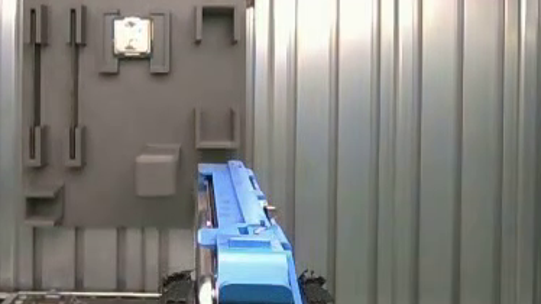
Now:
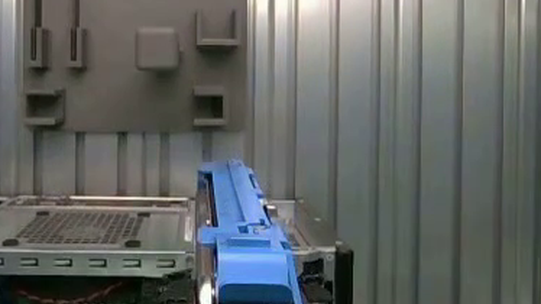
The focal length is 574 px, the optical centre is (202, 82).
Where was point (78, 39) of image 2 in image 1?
[77, 138]
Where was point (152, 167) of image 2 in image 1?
[151, 259]
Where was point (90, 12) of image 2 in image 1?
[89, 107]
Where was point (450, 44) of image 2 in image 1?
[449, 136]
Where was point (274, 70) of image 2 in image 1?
[273, 161]
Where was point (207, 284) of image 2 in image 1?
on the gripper
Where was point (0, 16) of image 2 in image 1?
out of view
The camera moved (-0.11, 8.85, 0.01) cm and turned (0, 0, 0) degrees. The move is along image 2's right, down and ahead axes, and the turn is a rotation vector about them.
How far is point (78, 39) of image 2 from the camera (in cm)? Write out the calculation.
In image 1: (77, 138)
Lens distortion: small
With the camera's turn undone = (77, 138) rotated by (0, 0, 0) degrees = (77, 138)
Shift in y = 138 − 39 = 99 px
Pixels from centre = 138 − 82 = 56 px
Depth = (focal length × move down − pixels from centre × move ahead) ÷ shift = (574 × 8.85 − 56 × 0.01) ÷ 99 = (5079.9 − 0.56) ÷ 99 = 5079.34 ÷ 99 = 51.3 cm
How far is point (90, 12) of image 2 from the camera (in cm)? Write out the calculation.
In image 1: (89, 107)
Lens distortion: small
With the camera's turn undone = (89, 107) rotated by (0, 0, 0) degrees = (89, 107)
Shift in y = 107 − 12 = 95 px
Pixels from centre = 107 − 82 = 25 px
Depth = (focal length × move down − pixels from centre × move ahead) ÷ shift = (574 × 8.85 − 25 × 0.01) ÷ 95 = (5079.9 − 0.25) ÷ 95 = 5079.65 ÷ 95 = 53.5 cm
